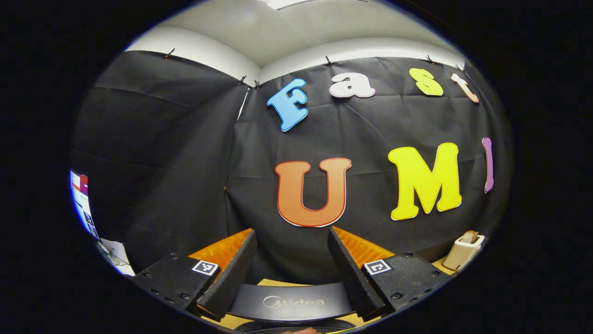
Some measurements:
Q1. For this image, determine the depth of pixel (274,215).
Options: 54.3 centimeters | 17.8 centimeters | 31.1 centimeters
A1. 54.3 centimeters

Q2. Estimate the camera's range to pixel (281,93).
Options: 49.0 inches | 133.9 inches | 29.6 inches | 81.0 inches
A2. 29.6 inches

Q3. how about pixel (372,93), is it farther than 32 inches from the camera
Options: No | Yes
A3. No

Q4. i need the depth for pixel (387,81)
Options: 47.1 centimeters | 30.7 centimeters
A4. 47.1 centimeters

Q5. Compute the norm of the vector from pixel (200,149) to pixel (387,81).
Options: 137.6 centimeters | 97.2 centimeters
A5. 97.2 centimeters

